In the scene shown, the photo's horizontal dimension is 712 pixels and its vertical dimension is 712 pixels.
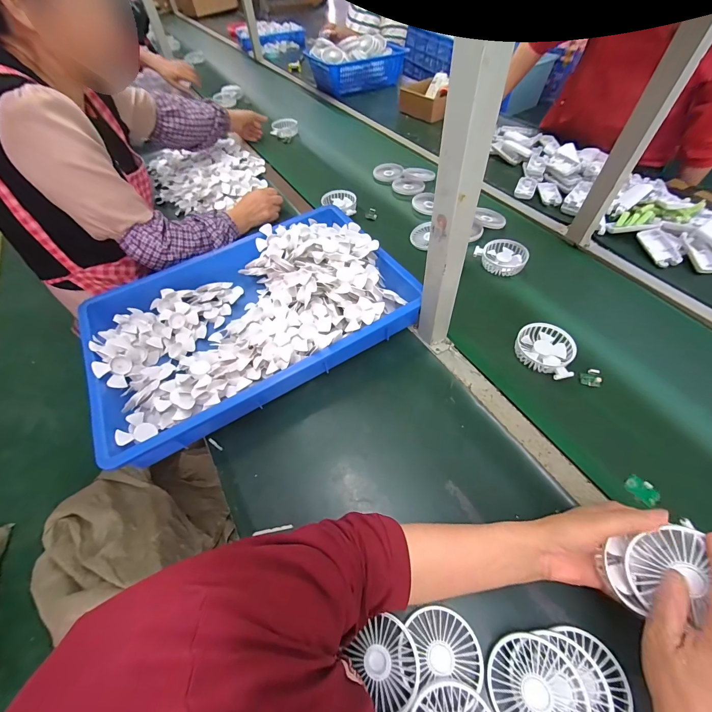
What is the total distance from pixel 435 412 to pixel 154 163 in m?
1.18

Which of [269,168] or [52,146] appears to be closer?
[52,146]

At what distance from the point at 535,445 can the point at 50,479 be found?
1646 millimetres

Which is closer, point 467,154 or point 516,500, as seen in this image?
point 467,154

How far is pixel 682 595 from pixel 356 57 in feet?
5.79

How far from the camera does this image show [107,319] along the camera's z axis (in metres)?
0.61

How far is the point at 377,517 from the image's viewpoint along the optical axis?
39.1 cm

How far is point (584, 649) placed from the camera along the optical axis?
0.35 metres

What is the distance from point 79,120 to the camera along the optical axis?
0.55 metres

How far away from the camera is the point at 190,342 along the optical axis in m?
0.60

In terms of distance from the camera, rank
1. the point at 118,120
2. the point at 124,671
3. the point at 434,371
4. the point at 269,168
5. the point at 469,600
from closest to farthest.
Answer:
1. the point at 124,671
2. the point at 469,600
3. the point at 434,371
4. the point at 118,120
5. the point at 269,168

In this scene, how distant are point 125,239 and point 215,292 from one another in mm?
195

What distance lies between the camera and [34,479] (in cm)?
123.0

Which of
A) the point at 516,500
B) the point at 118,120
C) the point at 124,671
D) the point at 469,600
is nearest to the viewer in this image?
the point at 124,671

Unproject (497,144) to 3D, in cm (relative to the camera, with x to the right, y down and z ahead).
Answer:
(42.5, -63.3, 98.5)

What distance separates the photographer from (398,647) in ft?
1.18

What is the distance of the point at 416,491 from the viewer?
470mm

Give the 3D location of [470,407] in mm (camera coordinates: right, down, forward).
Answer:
(181, 82, 519)

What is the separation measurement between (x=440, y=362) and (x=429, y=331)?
58 millimetres

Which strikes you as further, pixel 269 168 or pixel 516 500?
pixel 269 168

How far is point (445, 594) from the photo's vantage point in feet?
1.16

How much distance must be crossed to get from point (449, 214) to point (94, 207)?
0.64 metres

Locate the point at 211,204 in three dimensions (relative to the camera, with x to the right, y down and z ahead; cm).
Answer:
(-39.0, -40.9, 88.7)
